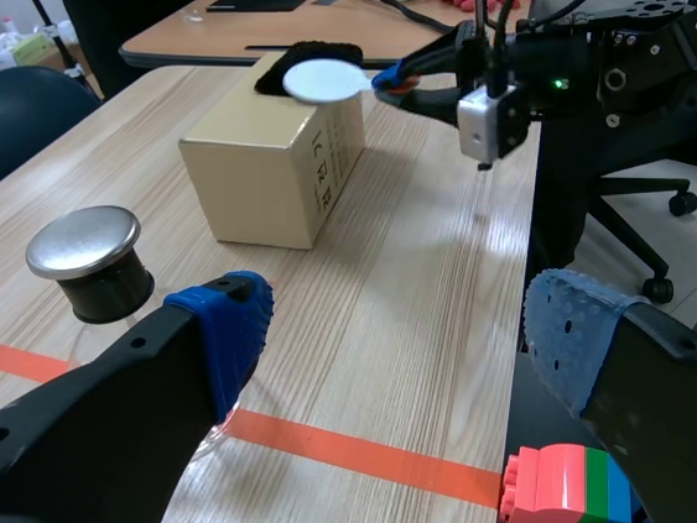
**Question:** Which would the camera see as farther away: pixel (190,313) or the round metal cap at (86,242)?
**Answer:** round metal cap at (86,242)

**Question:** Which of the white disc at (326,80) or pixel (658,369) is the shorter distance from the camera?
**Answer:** pixel (658,369)

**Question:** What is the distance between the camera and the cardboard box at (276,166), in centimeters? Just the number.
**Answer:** 37.5

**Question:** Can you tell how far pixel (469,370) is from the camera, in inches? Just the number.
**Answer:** 12.8

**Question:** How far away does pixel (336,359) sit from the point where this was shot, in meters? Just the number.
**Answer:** 0.344

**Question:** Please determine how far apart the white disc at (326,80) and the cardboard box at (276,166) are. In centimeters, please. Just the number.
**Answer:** 9.4

